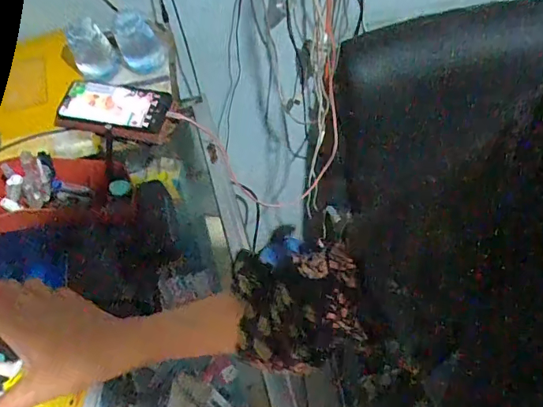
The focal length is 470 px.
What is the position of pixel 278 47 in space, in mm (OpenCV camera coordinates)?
(14, -282, 852)

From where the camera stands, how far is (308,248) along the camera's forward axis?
140.9 cm

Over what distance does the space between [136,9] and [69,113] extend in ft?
0.776

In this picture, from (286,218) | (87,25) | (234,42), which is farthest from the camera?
(286,218)

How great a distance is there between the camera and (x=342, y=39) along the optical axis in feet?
2.746

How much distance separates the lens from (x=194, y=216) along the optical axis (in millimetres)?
789

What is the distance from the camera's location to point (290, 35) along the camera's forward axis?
826mm

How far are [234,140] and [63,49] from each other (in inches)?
17.38

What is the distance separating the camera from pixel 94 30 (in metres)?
0.682

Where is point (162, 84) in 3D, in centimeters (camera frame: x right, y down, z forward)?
(-17.4, -19.1, 75.5)

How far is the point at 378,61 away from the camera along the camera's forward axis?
921 millimetres

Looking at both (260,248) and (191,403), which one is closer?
(191,403)

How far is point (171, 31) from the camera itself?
81.8 centimetres

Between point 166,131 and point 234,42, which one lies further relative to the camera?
point 234,42

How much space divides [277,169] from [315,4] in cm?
48.4

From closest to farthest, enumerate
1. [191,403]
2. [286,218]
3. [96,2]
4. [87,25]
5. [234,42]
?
[191,403]
[87,25]
[96,2]
[234,42]
[286,218]

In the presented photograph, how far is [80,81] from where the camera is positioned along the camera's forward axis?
2.399 ft

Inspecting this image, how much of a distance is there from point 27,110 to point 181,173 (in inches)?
10.51

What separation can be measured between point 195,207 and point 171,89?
0.202 metres

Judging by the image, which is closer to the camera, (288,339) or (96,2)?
(288,339)

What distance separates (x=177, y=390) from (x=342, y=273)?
0.247m

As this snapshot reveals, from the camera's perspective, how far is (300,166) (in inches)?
46.35

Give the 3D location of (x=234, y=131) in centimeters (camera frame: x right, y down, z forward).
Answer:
(-8.6, -16.6, 108.3)
